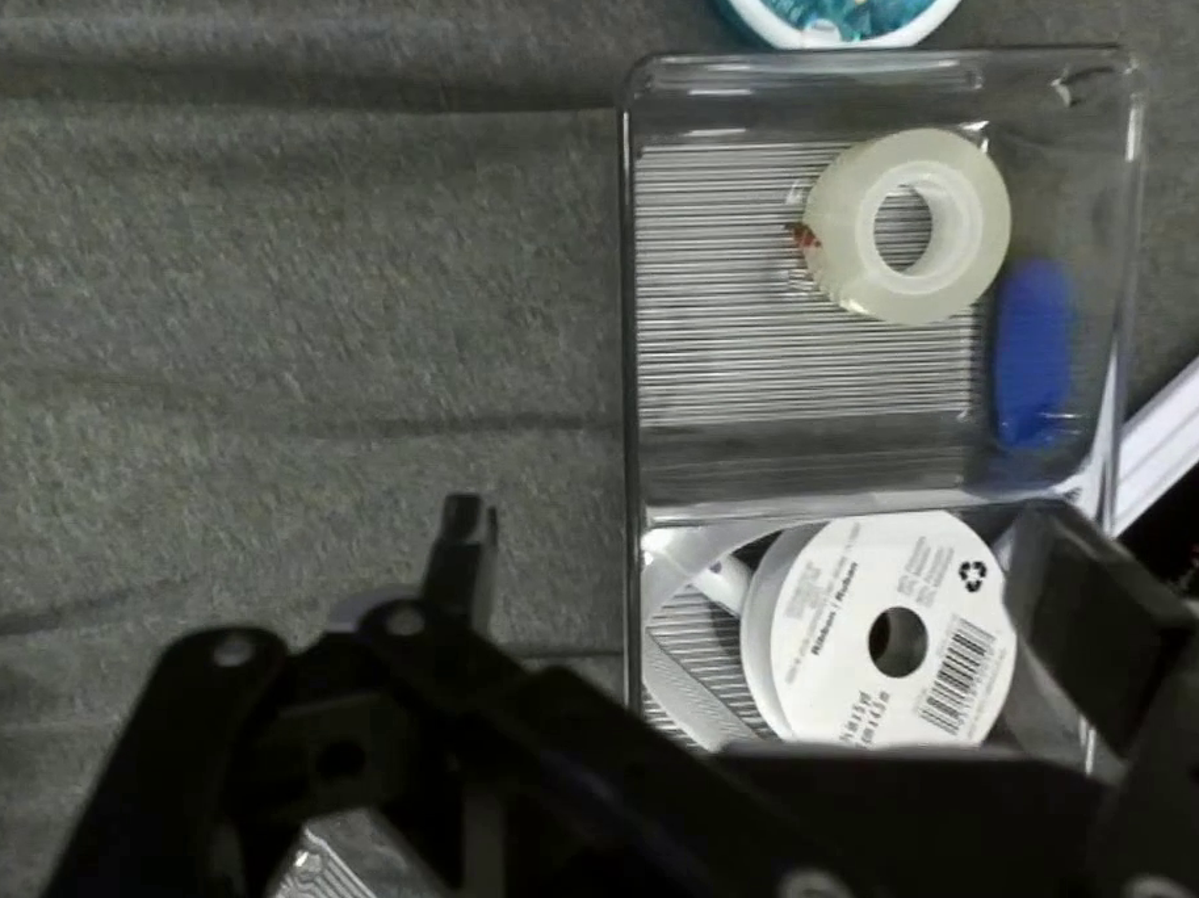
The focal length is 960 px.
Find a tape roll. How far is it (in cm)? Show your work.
Position in the image: (929, 160)
Edge pixels: (807, 259), (1008, 199)
Apparent size = √((1008 − 807)² + (259 − 199)²) = 210 px
True size ≈ 6.1 cm
Distance = focal length × true size / apparent size = 960 × 6.1 / 210 = 27.9 cm
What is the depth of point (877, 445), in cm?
31.5
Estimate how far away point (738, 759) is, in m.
0.095
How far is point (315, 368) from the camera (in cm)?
28.9
